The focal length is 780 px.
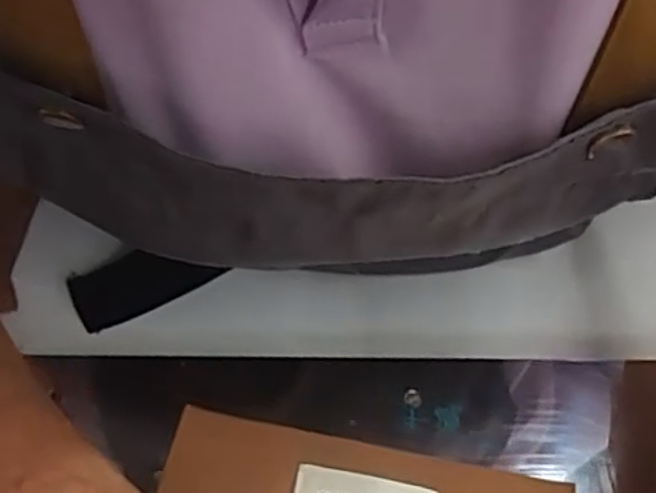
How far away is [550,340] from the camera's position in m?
0.407

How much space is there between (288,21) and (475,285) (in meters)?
0.218

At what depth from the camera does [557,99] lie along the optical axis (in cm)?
24.3

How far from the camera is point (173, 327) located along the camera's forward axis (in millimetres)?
392

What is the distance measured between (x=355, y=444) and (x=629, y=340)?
165mm

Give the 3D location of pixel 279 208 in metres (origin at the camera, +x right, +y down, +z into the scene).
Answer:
(-0.016, -0.011, 0.249)

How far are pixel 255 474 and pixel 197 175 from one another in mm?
146

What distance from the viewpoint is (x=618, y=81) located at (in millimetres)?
244

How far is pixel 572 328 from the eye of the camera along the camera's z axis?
16.25 inches

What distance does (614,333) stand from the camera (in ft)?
1.350

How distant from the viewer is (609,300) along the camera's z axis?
1.385 feet

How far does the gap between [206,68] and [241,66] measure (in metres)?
0.011

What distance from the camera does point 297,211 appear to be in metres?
0.251

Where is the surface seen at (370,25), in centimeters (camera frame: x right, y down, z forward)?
(1.2, -6.3, 24.2)

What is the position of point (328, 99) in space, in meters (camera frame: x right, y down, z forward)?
(-0.001, -0.044, 0.252)

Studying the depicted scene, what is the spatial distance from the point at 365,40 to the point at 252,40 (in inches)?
1.37

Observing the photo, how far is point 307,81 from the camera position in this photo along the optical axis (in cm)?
24.8
